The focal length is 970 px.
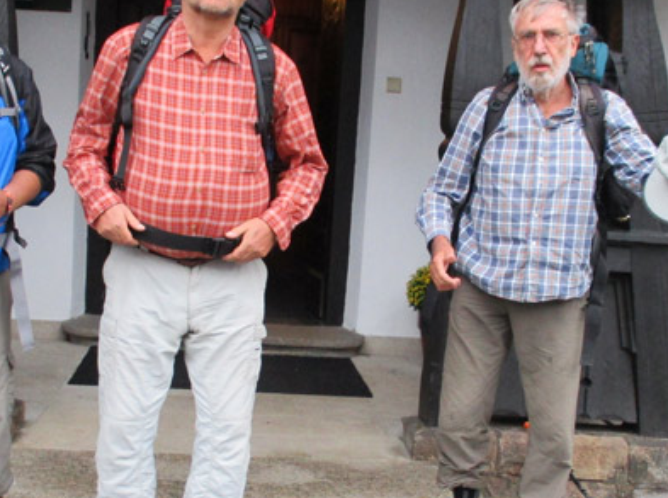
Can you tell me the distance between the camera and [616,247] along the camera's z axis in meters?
4.34

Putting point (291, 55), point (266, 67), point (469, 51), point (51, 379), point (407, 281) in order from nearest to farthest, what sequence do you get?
point (266, 67) → point (469, 51) → point (51, 379) → point (407, 281) → point (291, 55)

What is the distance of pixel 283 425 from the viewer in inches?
180

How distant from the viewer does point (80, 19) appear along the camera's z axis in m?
5.86

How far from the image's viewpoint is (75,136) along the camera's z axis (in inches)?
119

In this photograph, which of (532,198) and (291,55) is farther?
(291,55)

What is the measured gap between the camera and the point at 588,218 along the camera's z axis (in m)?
3.26

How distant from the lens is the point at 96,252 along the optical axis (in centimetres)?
627

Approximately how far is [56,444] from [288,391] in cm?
145

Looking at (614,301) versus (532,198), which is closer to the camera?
(532,198)

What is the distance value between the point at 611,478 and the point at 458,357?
4.32ft

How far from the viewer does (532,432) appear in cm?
333

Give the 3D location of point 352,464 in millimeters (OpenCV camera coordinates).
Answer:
(79, 910, 4076)

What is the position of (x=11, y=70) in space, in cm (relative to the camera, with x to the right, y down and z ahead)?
(-101, -56, 302)

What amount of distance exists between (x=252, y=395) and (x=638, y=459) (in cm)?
204

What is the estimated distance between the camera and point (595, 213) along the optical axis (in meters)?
3.30

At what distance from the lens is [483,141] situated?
336cm

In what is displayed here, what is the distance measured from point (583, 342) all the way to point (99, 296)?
3.74 metres

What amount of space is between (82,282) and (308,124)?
139 inches

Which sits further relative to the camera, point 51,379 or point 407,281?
point 407,281

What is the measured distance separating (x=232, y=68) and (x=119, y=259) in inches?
26.8

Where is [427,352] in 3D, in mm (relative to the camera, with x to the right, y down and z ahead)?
(411, 457, 4290)

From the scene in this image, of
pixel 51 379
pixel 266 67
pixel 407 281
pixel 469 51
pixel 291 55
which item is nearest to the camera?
pixel 266 67
